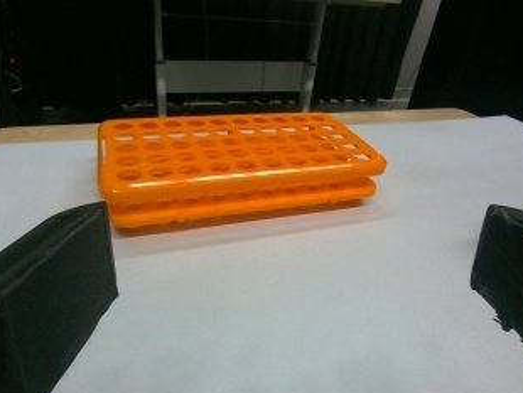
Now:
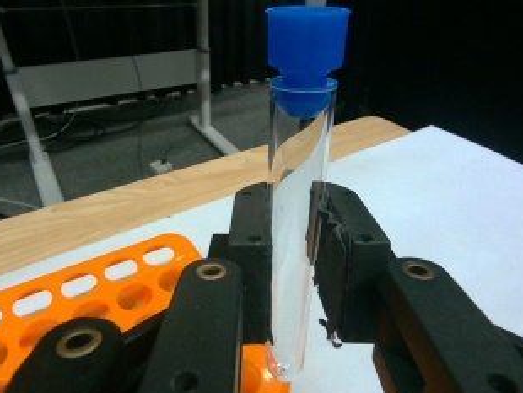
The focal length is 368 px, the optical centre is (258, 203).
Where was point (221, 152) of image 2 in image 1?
hidden
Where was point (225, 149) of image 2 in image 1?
hidden
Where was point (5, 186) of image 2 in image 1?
hidden
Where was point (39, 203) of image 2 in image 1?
hidden
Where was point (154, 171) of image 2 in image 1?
hidden
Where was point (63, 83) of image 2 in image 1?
[194, 76]
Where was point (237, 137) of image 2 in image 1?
hidden
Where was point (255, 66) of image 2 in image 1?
[352, 86]
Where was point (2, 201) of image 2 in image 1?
hidden
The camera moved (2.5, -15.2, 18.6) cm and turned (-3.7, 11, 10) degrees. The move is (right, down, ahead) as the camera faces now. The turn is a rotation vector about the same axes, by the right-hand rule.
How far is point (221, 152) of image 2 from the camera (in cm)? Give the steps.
Same point in image 1: hidden, so can't triangulate
Estimated depth ≈ 168.3 cm
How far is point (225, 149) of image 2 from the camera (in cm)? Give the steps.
Same point in image 1: hidden, so can't triangulate
Estimated depth ≈ 166.0 cm
